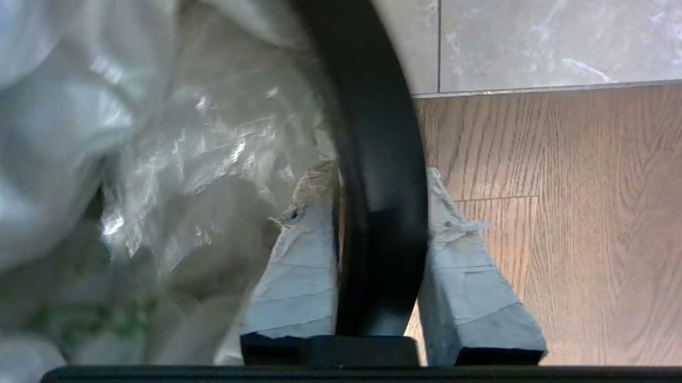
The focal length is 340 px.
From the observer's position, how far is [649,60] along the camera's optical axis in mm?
391

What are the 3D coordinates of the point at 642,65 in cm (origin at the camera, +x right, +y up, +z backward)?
(34.5, 14.7, -39.2)

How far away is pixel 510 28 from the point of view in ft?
1.251

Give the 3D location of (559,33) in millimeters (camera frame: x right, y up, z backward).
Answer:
(243, 180, -384)

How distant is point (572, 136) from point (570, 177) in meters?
0.052

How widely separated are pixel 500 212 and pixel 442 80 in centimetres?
18.2

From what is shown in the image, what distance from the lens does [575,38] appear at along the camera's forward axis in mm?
385

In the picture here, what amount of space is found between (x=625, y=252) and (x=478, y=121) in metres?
0.276

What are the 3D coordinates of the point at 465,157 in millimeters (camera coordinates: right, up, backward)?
(148, 42, -415)

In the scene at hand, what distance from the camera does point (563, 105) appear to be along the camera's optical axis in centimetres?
40.3

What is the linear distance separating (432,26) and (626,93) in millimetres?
247

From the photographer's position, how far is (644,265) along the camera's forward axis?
45.6 centimetres

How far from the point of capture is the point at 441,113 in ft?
1.309

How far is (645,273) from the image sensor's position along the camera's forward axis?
18.09 inches

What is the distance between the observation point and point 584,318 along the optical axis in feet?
1.564

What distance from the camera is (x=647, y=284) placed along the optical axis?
0.464 meters

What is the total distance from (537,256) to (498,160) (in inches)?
5.68

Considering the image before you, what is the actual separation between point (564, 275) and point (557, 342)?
0.108 meters
